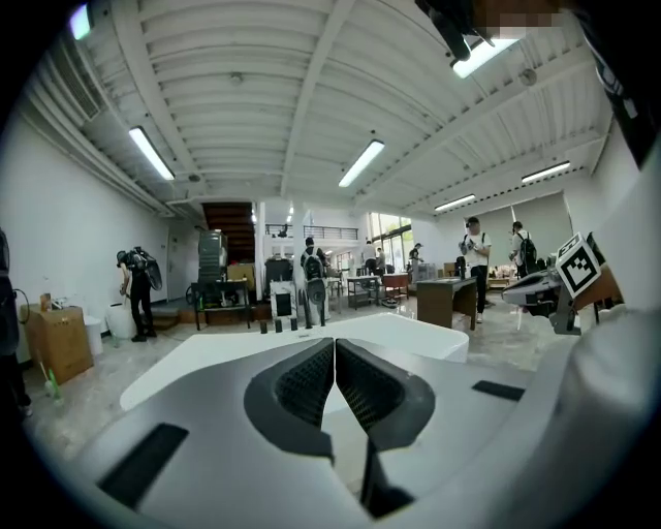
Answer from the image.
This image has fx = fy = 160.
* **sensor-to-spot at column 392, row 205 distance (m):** 4.24
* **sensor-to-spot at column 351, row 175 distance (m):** 2.32
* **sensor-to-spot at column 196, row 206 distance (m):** 2.73
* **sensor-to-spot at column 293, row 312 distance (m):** 2.70
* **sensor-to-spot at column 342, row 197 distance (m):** 3.67
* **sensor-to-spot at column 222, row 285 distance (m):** 2.39
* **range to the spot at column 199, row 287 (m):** 2.20
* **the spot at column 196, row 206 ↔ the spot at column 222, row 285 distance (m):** 2.02
